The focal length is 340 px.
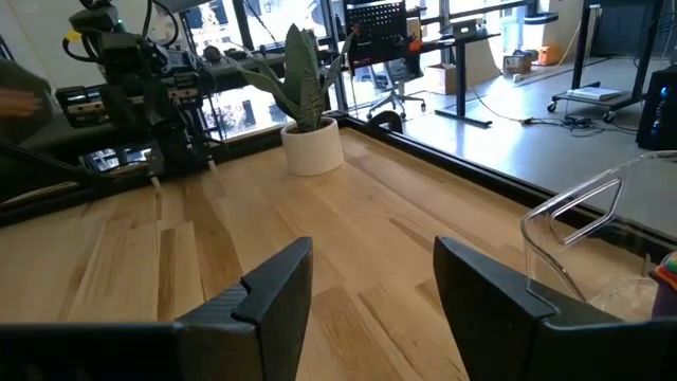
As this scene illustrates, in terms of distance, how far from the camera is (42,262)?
456 mm

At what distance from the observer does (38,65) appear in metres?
2.307

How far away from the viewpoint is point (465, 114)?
9.986 feet

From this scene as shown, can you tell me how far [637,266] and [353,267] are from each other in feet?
0.828

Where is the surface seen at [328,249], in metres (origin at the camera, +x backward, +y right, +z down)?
(-0.386, -0.019, 0.065)

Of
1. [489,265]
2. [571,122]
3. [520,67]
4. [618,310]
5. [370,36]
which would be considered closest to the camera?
[489,265]

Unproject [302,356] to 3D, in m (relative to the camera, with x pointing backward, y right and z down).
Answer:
(-0.268, -0.034, 0.129)

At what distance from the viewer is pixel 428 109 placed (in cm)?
339.2

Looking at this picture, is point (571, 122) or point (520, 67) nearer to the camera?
point (571, 122)

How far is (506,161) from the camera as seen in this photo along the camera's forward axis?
220.1 centimetres

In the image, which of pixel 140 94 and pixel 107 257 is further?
pixel 140 94

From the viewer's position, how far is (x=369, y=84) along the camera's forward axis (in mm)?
3564

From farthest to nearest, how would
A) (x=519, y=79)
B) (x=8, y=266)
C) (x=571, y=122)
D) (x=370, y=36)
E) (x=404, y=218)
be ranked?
(x=519, y=79)
(x=571, y=122)
(x=370, y=36)
(x=8, y=266)
(x=404, y=218)

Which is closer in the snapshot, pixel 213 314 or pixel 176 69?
pixel 213 314

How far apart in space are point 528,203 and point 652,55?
3.570 metres

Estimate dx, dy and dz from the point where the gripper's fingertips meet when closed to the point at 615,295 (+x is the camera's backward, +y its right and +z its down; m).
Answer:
(-0.162, 0.205, 0.065)

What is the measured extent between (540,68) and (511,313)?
4681 mm

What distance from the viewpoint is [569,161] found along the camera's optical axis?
208.6 centimetres

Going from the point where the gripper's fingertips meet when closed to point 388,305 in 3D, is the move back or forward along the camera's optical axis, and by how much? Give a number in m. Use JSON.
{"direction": "forward", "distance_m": 0.191}

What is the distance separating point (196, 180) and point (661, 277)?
2.131ft

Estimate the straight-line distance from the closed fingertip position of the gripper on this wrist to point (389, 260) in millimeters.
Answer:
252

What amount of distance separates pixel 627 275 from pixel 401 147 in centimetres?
38.9

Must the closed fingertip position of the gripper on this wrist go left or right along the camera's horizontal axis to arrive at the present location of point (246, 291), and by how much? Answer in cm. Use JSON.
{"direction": "left", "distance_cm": 3.0}

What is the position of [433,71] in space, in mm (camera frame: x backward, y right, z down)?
(-3689, 951, -1297)

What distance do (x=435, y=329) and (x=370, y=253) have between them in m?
0.116

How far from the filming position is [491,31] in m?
2.484

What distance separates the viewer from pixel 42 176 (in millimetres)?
695
